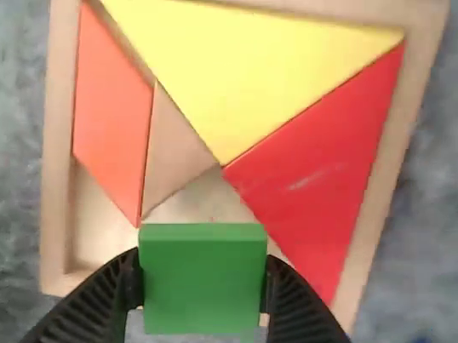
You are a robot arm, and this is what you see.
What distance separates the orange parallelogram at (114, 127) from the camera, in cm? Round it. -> Looks like 13 cm.
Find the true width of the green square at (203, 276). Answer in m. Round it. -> Best guess: 0.04 m.
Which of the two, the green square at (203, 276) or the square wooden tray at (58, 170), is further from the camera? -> The square wooden tray is more distant.
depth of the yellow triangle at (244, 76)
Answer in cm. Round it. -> That's 13 cm.
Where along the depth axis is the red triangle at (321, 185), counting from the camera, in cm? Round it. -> That's 13 cm.
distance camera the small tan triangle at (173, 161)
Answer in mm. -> 136 mm, roughly.
